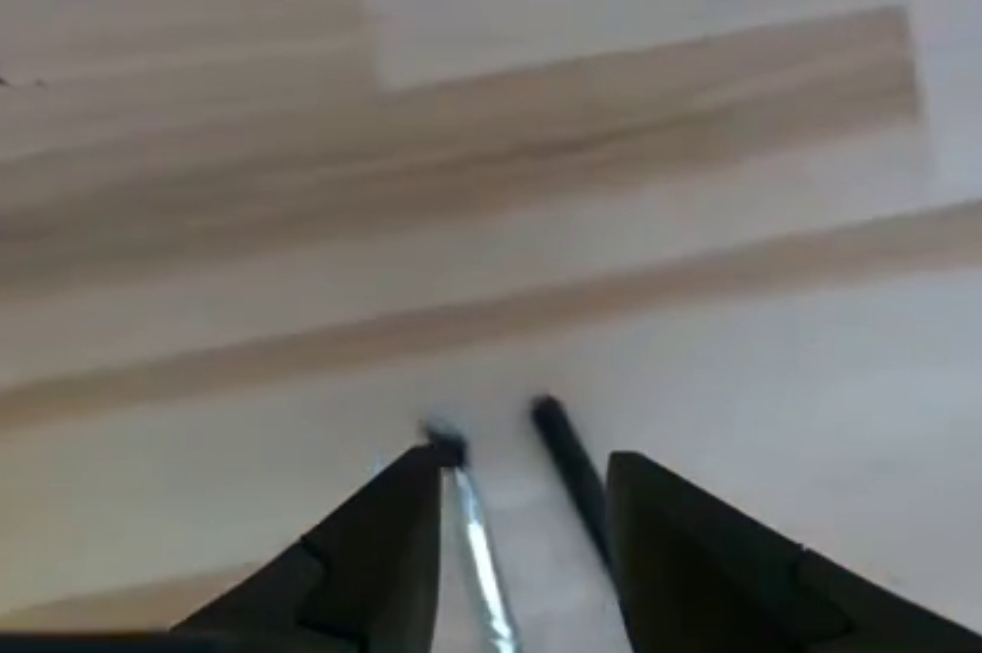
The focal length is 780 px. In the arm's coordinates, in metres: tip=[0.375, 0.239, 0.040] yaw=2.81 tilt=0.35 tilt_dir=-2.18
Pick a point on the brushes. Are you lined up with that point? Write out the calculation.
Brushes: at (489, 570)
Where the gripper would land: (481, 433)
Gap right in the image ≈ 0.002 m
Gap up in the image ≈ -0.029 m
Image right, in the arm's axes = (cos(yaw), sin(yaw)) = (cos(2.81), sin(2.81)) = (-0.946, 0.326)
Image up, in the arm's axes = (-sin(yaw), cos(yaw)) = (-0.326, -0.946)
Move = gap right · image right + gap up · image up = 0.002 · (-0.946, 0.326) + (-0.029) · (-0.326, -0.946) = (0.008, 0.028) m
New position = tip + move = (0.375, 0.239) + (0.008, 0.028) = (0.383, 0.267) m
Length of the move = √(0.008² + 0.028²) = 0.029 m
Lined up (within 0.02 m)? 0.029 ≥ 0.02, so no
